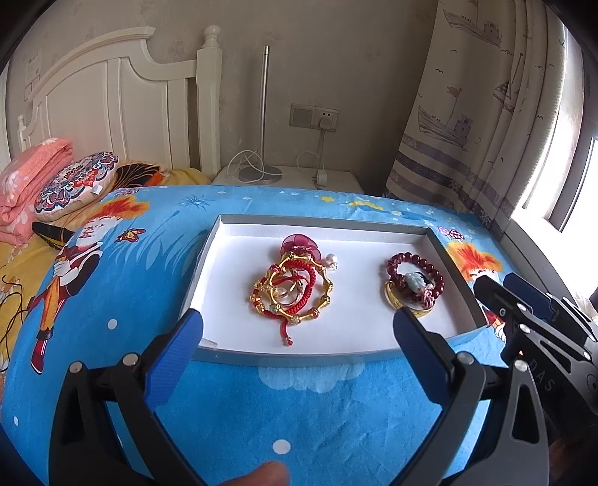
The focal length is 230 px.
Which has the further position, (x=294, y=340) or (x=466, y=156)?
(x=466, y=156)

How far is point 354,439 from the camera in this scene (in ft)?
0.409

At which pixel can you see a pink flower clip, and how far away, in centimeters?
[301, 245], 25.2 centimeters

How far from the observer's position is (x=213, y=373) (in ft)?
0.517

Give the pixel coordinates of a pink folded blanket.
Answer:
[26, 179]

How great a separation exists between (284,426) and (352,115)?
90.2cm

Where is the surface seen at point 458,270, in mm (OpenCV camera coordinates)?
(197, 30, 233)

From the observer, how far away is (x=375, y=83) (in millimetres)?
662

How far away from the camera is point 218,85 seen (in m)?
0.635

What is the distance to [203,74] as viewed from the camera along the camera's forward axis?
0.567 metres

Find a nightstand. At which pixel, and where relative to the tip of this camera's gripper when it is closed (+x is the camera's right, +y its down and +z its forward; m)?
[287, 179], offset (-0.033, -0.262, 0.635)

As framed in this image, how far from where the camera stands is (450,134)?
47.2 cm

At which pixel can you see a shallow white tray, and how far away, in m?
(239, 299), 0.215 m

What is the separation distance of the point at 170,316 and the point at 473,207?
64.9cm

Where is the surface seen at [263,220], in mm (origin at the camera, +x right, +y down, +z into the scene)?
(-42, -32, 278)

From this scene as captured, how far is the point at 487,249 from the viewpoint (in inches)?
13.15

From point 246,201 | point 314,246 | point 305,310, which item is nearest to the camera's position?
point 305,310

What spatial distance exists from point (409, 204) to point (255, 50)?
2.366ft

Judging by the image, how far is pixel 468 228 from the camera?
1.260 feet

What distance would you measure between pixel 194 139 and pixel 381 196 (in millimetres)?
817

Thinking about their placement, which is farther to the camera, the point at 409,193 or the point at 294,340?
the point at 409,193

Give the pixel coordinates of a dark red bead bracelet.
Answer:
(415,280)

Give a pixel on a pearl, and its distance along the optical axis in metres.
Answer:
[332, 259], 0.250 metres
